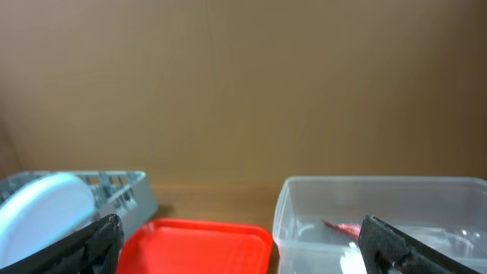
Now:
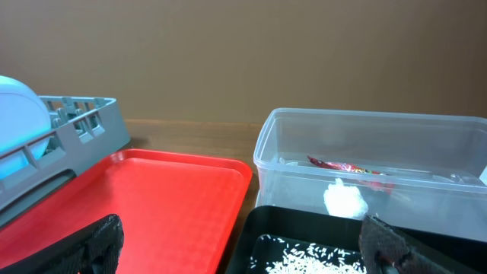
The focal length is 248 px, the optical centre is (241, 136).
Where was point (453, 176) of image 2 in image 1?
[464, 232]
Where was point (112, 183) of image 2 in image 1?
[146, 255]
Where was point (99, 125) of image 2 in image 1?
[132, 199]
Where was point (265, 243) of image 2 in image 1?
out of view
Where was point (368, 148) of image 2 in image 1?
[378, 208]
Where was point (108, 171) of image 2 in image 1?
[141, 243]
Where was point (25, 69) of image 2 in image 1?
[65, 147]
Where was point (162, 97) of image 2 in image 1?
[184, 164]
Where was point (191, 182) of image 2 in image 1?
[217, 251]
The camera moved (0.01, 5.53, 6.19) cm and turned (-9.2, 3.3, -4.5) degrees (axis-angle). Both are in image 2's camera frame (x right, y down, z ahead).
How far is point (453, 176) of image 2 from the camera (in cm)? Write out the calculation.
In image 1: (464, 232)
Lens distortion: small
Without the rotation = (464, 232) rotated by (9.2, -3.3, 4.5) degrees = (423, 200)
Shift in x = 423 - 453 = -30 px
Pixels from centre = 423 - 241 = 182 px
Depth = (focal length × move right - pixels from centre × move ahead) / shift = (248 × 0.01 - 182 × 6.19) / (-30) = (2.48 - 1126.58) / (-30) = -1124.1 / (-30) = 37.5 cm
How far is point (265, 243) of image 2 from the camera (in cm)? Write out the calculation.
In image 1: out of view, so can't triangulate
Estimated depth ≈ 30.3 cm
